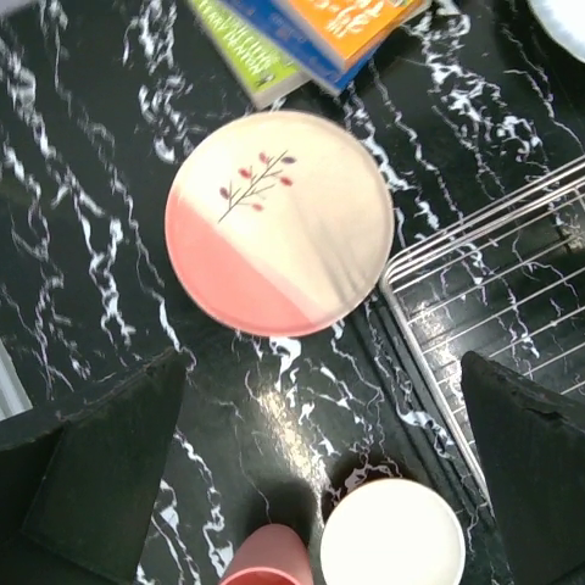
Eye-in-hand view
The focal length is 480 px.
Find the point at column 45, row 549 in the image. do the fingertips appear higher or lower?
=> In the image, the fingertips appear higher than the point at column 45, row 549.
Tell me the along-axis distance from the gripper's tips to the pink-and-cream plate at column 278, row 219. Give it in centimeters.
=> Approximately 25.9 centimeters.
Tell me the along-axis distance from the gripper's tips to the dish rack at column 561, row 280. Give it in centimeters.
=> Approximately 21.9 centimeters.
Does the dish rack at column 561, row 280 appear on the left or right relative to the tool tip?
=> The answer is right.
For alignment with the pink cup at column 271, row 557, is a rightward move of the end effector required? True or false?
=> false
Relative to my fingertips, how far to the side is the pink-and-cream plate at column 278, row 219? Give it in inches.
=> 1.9 inches left.
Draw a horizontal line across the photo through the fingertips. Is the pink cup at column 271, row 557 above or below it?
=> In the photo, the pink cup at column 271, row 557 is below the fingertips.
